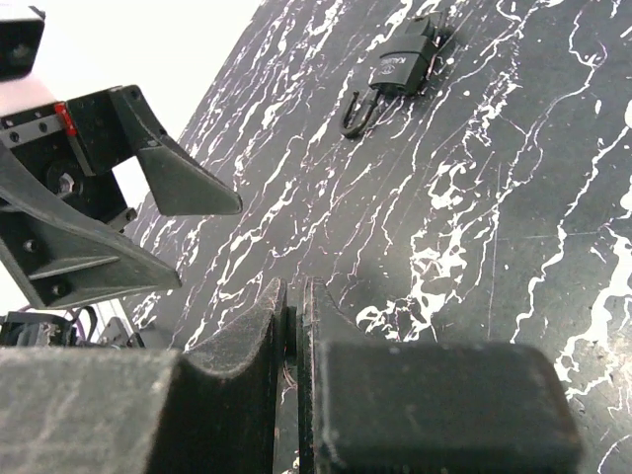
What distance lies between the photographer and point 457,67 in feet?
1.147

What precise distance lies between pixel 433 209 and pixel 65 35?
2.087 ft

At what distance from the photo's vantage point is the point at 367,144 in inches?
15.20

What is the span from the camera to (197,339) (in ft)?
1.455

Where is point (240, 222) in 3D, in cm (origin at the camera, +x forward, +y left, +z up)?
(47.8, 9.4, 2.2)

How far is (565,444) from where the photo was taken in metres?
0.030

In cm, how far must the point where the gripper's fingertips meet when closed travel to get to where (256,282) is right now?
27.2

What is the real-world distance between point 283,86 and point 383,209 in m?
0.295

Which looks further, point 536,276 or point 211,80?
point 211,80

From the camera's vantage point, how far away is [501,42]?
1.079 ft

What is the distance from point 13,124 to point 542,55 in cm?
36.6

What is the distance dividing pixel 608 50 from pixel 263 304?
1.010ft

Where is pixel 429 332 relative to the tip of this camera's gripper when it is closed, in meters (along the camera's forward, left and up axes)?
(0.122, -0.087, -0.047)

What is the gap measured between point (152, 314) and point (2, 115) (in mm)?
364

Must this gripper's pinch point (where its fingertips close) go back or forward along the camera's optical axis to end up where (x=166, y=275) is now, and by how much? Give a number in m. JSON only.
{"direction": "forward", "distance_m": 0.062}

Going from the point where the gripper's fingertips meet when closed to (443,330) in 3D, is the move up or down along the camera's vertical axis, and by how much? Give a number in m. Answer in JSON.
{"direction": "down", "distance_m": 0.045}

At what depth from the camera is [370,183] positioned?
1.191 feet

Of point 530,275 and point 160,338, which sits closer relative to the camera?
point 530,275

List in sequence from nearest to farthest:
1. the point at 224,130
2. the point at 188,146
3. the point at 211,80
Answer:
the point at 224,130
the point at 188,146
the point at 211,80

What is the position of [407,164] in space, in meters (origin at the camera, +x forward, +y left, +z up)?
(0.343, -0.080, 0.067)

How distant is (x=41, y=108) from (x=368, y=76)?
0.314 meters

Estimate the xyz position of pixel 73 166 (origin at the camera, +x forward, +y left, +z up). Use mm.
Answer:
(257, 162, 50)

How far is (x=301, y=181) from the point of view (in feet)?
1.417

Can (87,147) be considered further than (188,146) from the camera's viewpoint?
No

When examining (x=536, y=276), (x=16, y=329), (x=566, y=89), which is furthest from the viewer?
(x=16, y=329)

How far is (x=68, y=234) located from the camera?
20.6cm

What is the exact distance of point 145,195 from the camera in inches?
28.48
